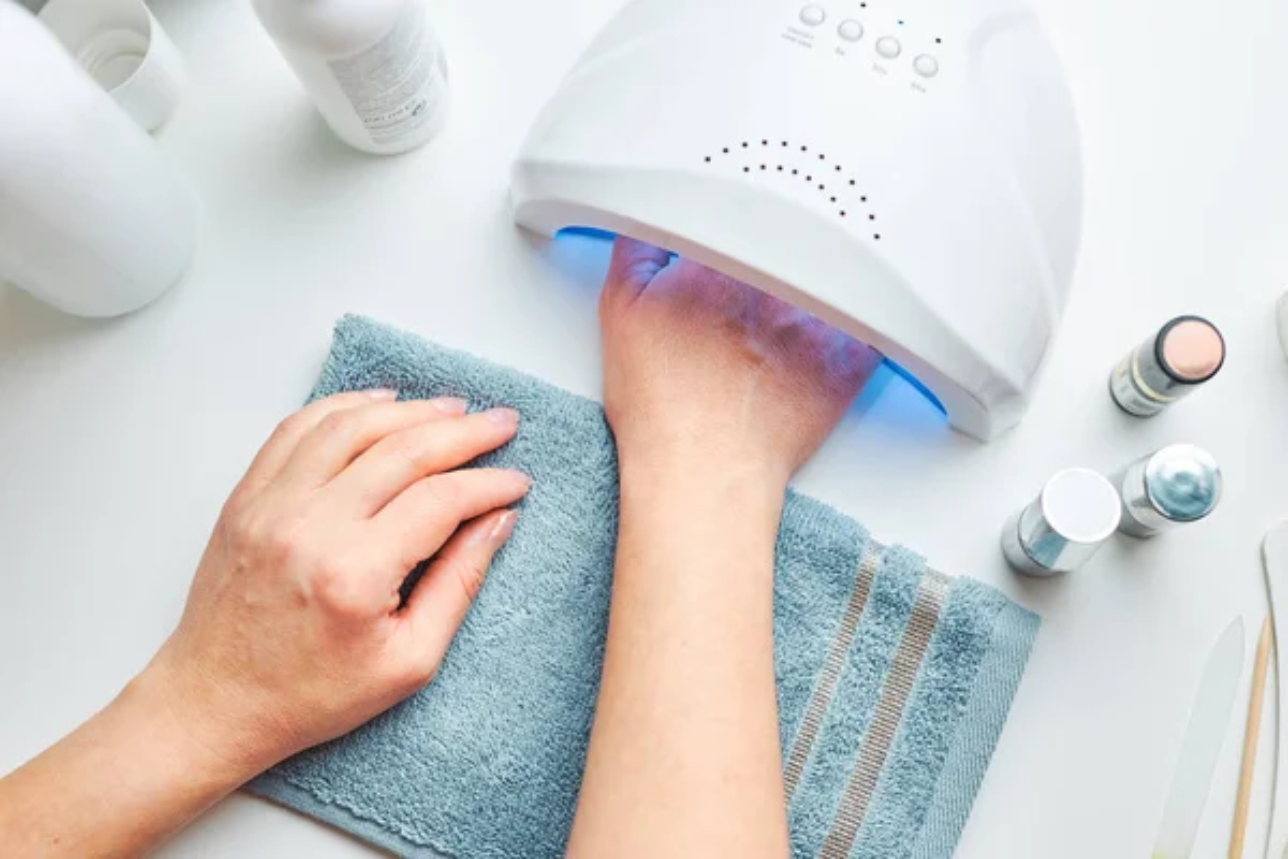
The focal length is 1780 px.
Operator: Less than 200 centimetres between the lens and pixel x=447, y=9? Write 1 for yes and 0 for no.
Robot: 1
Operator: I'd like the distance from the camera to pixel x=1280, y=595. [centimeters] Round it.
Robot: 67
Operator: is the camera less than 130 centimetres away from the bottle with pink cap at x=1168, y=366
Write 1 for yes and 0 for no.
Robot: 1
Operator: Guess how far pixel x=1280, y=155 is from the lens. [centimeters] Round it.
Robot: 71
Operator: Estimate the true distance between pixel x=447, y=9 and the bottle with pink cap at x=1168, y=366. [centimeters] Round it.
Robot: 32
